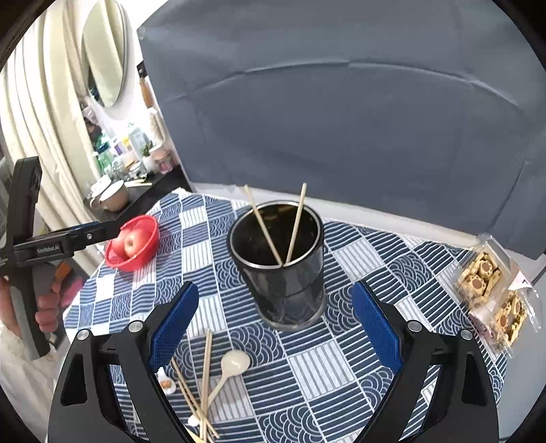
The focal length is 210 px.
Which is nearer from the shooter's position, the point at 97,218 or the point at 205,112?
the point at 205,112

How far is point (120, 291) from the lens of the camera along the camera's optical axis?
0.40 meters

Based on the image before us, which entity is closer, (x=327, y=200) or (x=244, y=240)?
(x=244, y=240)

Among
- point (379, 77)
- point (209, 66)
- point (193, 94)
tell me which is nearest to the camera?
point (379, 77)

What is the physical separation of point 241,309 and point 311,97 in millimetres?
394

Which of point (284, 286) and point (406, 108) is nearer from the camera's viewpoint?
point (284, 286)

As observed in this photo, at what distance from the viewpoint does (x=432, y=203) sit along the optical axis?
334 millimetres

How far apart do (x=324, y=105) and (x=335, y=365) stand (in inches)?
16.65

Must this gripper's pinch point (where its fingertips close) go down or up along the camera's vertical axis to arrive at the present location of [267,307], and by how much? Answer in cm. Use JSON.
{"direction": "down", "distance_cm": 6.8}

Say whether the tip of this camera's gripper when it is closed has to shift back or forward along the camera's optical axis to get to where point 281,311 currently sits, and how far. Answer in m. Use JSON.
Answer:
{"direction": "forward", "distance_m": 0.124}

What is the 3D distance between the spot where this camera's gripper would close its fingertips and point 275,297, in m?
0.10

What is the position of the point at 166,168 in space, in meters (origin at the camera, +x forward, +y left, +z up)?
(0.660, 0.376, 0.207)

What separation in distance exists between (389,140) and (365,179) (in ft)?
0.33

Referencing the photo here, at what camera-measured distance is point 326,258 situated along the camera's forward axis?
14.88 inches

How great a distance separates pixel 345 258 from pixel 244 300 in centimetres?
19.6

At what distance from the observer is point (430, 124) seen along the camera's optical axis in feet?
0.80

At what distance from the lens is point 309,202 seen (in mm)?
504

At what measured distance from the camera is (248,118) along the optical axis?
0.42 meters

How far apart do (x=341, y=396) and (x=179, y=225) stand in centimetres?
52.9

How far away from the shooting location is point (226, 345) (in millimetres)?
288

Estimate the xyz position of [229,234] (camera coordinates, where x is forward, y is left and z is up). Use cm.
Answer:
(23.4, 4.8, -0.9)

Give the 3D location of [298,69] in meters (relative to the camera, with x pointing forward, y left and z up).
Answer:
(0.296, -0.046, 0.280)

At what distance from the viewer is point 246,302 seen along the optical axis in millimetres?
342

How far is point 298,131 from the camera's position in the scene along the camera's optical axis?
392 millimetres

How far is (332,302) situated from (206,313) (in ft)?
0.71

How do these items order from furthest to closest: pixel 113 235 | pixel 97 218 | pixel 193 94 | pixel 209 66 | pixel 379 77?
pixel 97 218 → pixel 193 94 → pixel 209 66 → pixel 379 77 → pixel 113 235

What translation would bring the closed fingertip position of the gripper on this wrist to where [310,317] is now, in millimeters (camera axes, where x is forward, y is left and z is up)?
(158, -56, -98)
